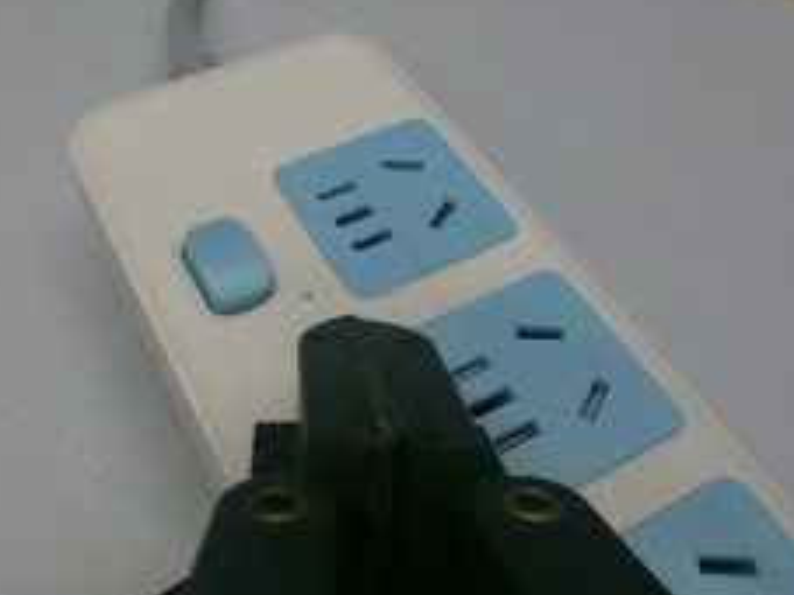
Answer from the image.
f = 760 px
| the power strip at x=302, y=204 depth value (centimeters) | 14 |
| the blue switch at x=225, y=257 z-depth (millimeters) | 126 |
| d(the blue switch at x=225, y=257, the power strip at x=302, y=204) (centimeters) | 2 |
